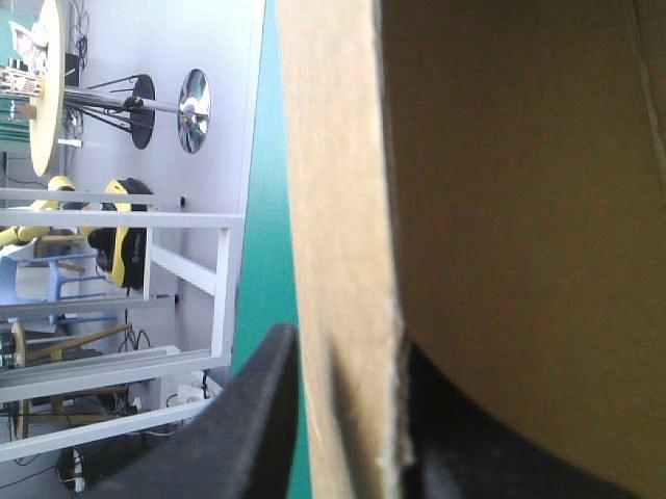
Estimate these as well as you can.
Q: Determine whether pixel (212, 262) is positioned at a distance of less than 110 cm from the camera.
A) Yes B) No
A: B
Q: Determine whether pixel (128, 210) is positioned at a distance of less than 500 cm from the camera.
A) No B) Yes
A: B
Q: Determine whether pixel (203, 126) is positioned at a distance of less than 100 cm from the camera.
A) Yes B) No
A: B
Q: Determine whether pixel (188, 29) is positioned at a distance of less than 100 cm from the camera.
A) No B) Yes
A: A
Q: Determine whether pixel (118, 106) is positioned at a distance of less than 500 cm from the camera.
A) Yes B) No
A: A
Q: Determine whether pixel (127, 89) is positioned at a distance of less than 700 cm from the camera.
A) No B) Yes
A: B
